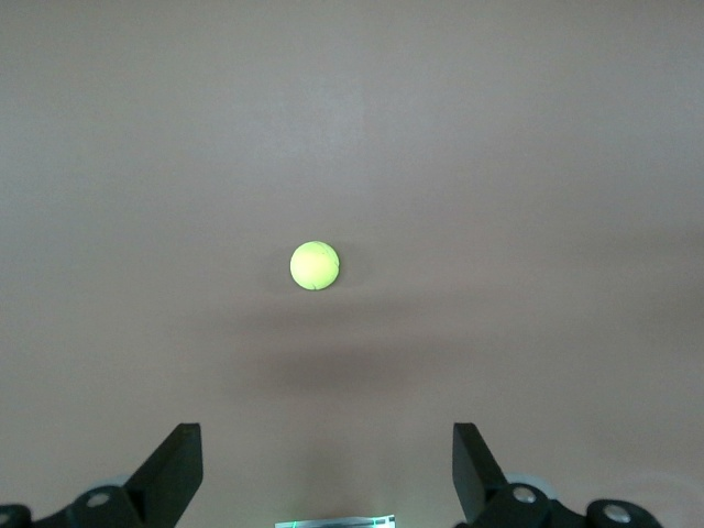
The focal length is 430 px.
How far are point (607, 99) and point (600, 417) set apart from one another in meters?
0.47

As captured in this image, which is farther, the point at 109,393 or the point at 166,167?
the point at 109,393

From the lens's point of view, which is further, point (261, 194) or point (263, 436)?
point (263, 436)

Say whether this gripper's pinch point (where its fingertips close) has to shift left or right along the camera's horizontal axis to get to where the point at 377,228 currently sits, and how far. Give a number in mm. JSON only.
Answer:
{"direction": "right", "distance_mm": 42}

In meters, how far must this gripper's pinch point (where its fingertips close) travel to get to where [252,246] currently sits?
0.47

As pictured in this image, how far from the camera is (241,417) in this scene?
2.132 feet

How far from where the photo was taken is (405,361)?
640 millimetres

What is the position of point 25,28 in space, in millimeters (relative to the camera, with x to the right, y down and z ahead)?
(-425, -311, 549)

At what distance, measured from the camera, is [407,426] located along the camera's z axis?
0.66 m

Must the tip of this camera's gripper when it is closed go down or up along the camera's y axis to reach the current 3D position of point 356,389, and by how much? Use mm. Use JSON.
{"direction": "down", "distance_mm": 121}

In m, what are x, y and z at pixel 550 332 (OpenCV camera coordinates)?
(0.293, 0.096, 0.638)

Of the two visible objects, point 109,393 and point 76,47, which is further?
point 109,393

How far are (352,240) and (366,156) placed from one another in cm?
11.7

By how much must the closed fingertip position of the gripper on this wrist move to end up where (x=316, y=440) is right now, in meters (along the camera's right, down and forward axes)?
(-0.050, 0.204, 0.495)

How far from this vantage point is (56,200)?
588 mm

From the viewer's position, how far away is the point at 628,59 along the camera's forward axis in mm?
572

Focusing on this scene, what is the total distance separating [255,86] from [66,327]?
1.451ft

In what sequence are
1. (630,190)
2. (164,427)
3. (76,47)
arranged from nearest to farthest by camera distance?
1. (76,47)
2. (630,190)
3. (164,427)

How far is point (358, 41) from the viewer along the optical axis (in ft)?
1.84

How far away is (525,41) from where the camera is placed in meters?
0.56

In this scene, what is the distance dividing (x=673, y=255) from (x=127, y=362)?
0.82 m

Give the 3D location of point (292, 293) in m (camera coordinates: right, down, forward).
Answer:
(-0.092, 0.035, 0.619)

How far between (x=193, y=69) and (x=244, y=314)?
1.116ft

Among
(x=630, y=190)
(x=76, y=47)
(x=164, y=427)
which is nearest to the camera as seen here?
(x=76, y=47)

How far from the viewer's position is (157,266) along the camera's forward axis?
607mm

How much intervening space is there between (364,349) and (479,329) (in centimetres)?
17.3

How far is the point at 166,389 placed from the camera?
0.64 meters
